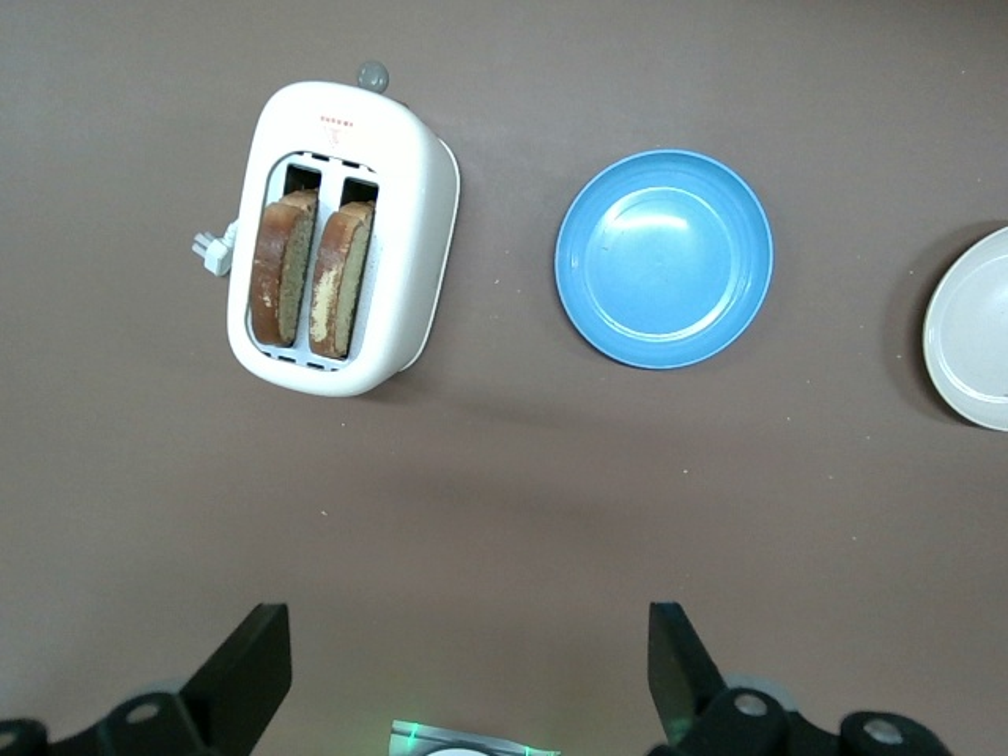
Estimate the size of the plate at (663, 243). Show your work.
Real span ~ 19.7 cm
Edge pixels: (663, 150), (663, 367)
Span in pixels = 367 - 150 = 217 px
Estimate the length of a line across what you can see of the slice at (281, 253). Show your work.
Real span ~ 10.5 cm
Edge pixels: (266, 344), (292, 192)
Span in pixels = sqrt((292 - 266)**2 + (344 - 192)**2) = 154 px
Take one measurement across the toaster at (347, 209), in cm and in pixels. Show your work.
Real span ~ 21.7 cm
Edge pixels: (311, 393), (371, 92)
Span in pixels = sqrt((371 - 311)**2 + (393 - 92)**2) = 307 px
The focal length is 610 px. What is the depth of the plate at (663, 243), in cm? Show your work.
Depth = focal length * real span / span in pixels = 610 * 19.7 / 217 = 55.4 cm
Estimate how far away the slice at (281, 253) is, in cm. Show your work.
Depth = focal length * real span / span in pixels = 610 * 10.5 / 154 = 41.6 cm
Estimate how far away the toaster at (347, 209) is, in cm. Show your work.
Depth = focal length * real span / span in pixels = 610 * 21.7 / 307 = 43.1 cm
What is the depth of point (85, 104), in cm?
57.8
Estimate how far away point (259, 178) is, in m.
0.422
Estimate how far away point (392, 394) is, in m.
0.619
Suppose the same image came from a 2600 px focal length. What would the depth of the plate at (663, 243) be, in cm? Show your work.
Depth = focal length * real span / span in pixels = 2600 * 19.7 / 217 = 236.0 cm
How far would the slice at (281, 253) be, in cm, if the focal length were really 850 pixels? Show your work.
Depth = focal length * real span / span in pixels = 850 * 10.5 / 154 = 58.0 cm
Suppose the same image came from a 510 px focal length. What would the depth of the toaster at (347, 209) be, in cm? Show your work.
Depth = focal length * real span / span in pixels = 510 * 21.7 / 307 = 36.0 cm
